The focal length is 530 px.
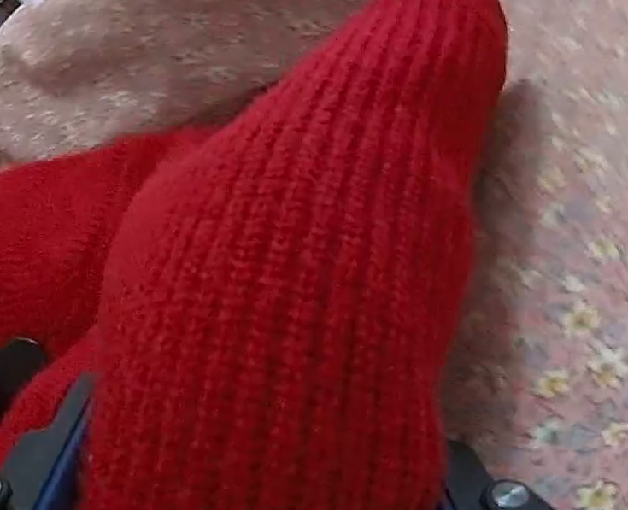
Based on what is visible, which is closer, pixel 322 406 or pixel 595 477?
pixel 322 406

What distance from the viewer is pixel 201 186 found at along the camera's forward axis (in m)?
0.10

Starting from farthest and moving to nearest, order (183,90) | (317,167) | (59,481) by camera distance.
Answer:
(183,90)
(317,167)
(59,481)

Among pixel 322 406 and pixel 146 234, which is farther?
pixel 146 234

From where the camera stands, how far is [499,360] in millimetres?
135

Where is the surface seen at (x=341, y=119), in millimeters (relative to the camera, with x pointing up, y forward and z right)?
(27, 102, 6)

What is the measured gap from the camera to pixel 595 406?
108 millimetres

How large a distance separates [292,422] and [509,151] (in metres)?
0.14

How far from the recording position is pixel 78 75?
311mm

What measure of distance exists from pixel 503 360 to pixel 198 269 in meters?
0.09

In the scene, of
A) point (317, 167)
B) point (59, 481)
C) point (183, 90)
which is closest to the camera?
point (59, 481)

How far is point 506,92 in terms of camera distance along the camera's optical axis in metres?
0.20

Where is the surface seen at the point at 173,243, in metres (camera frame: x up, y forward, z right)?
(0.002, 0.090, -0.025)

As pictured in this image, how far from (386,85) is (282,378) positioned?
6.7cm

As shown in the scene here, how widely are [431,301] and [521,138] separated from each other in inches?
4.35

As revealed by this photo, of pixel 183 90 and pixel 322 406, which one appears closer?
pixel 322 406

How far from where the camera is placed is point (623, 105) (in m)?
0.15

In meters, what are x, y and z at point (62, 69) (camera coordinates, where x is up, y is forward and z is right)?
(0.128, 0.312, -0.168)

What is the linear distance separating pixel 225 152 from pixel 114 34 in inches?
9.54

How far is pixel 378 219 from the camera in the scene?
3.62 inches

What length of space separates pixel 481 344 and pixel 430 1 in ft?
0.32

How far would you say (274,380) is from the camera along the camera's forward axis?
0.08 m

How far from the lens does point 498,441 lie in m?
0.12
